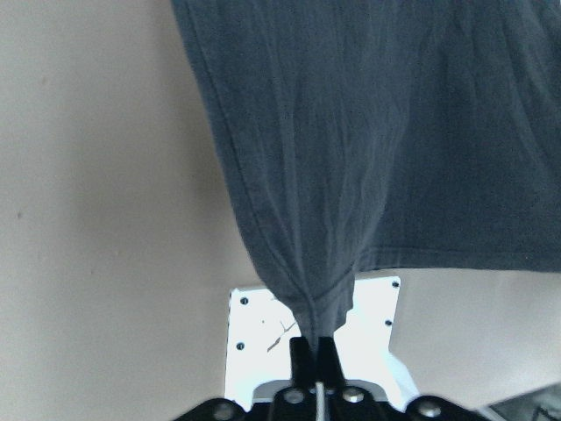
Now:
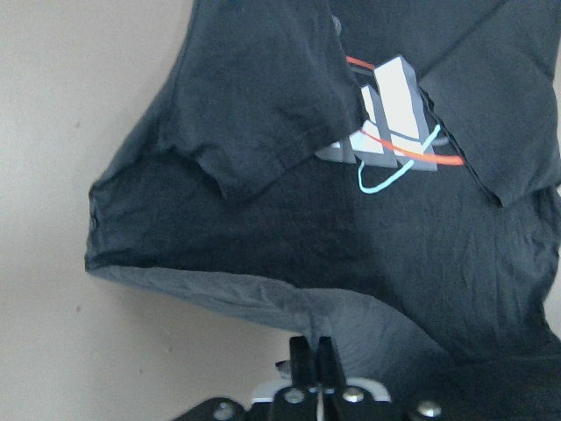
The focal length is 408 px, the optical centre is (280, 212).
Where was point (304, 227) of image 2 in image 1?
hidden
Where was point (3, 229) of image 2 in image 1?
out of view
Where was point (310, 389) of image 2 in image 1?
on the gripper
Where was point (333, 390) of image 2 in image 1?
on the gripper
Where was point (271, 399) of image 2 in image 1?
on the gripper
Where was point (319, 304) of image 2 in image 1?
on the gripper
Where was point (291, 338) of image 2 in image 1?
on the gripper
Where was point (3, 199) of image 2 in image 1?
out of view
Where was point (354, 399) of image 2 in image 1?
on the gripper
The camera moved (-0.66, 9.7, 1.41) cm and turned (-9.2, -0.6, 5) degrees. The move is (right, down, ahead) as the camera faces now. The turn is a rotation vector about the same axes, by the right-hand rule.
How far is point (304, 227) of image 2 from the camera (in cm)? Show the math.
In image 1: hidden, so can't triangulate
Depth ≈ 40.6 cm
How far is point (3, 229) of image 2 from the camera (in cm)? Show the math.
In image 1: out of view, so can't triangulate
Depth ≈ 32.4 cm
